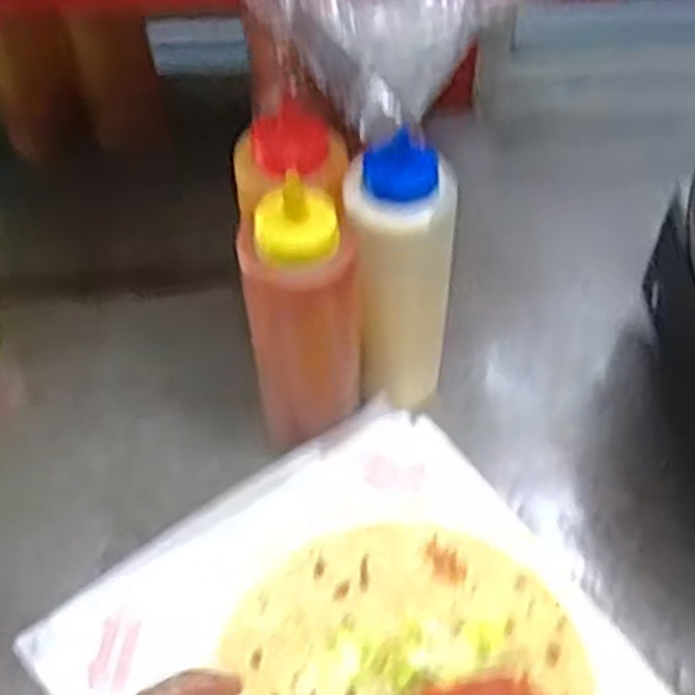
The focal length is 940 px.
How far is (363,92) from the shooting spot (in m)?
0.400

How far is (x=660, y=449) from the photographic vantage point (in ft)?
1.964

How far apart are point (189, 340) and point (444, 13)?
0.336m

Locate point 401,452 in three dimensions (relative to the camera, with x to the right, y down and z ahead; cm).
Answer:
(3.3, 6.5, 57.3)

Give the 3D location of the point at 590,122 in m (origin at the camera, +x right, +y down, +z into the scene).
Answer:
(0.206, -0.190, 0.797)

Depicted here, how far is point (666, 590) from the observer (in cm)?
53.3

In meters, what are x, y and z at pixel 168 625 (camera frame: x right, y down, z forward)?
(-0.098, 0.152, 0.512)

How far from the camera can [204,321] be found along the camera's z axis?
672 mm

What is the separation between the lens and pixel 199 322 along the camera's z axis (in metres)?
0.671

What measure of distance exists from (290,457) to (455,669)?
160mm

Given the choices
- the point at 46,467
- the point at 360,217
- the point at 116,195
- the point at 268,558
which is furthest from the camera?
the point at 116,195

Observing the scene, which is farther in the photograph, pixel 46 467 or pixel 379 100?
pixel 46 467

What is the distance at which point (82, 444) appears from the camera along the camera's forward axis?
605mm

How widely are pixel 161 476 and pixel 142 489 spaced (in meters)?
0.014

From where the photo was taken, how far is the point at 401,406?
593 mm

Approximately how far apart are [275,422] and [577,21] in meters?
0.450

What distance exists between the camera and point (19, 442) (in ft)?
1.988

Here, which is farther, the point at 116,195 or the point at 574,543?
the point at 116,195

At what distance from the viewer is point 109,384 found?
63.8 centimetres

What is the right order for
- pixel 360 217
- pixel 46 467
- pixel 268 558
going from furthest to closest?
pixel 46 467 → pixel 268 558 → pixel 360 217

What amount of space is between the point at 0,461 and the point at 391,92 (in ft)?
1.167

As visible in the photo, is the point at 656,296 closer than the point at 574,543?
No

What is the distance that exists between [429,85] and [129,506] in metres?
0.321
